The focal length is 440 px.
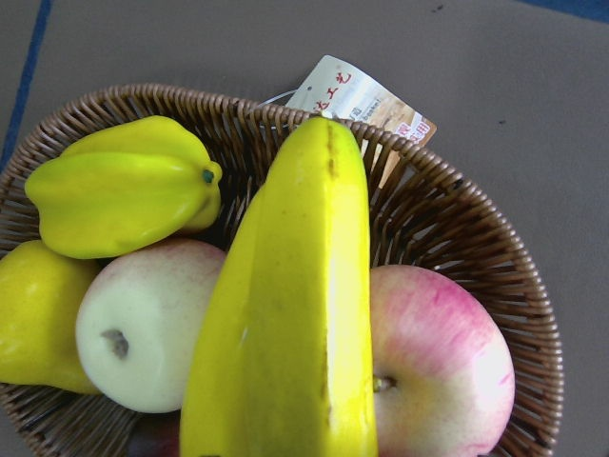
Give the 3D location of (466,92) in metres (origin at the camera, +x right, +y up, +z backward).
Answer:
(0.080, 0.067, -0.219)

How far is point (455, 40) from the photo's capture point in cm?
21.9

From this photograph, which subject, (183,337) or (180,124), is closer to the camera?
(183,337)

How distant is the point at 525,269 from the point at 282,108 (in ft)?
0.403

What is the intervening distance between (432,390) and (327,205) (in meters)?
0.073

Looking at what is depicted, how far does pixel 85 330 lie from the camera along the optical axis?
19.5cm

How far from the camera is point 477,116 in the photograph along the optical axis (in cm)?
21.8

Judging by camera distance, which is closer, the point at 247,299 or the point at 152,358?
the point at 247,299

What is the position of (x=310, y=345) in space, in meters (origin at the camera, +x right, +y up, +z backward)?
(0.002, -0.036, -0.133)

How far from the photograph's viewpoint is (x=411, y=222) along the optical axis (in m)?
0.212

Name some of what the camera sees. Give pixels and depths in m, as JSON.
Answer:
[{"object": "pale apple", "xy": [144, 333], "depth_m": 0.186}, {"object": "starfruit", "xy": [125, 186], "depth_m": 0.195}, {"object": "paper tag", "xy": [362, 100], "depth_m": 0.225}, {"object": "pink-red apple", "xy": [447, 362], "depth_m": 0.150}]

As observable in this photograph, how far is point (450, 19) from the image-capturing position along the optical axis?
0.219m

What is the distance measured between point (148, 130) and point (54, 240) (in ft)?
0.236

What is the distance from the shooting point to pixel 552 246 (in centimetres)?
21.1

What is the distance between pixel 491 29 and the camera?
21.4 centimetres

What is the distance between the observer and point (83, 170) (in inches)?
7.79

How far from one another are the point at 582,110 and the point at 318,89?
0.127m

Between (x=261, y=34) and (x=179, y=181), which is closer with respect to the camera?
(x=179, y=181)
